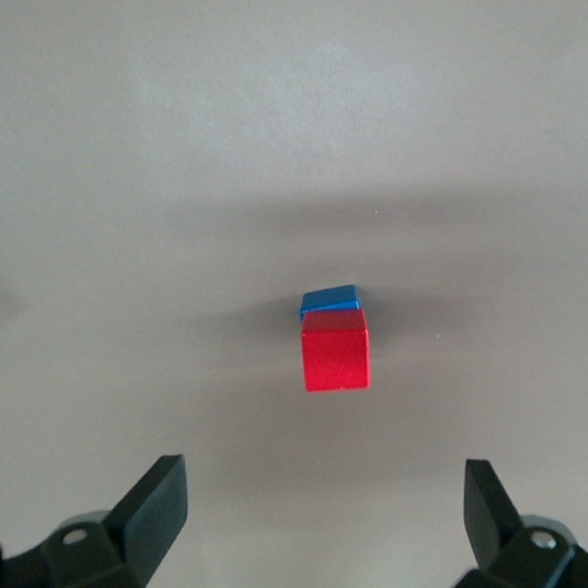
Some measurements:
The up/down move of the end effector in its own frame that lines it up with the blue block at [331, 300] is 3 centimeters up.
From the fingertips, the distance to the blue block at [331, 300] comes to 25 centimeters.
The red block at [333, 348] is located 19 centimeters from the end effector's fingertips.
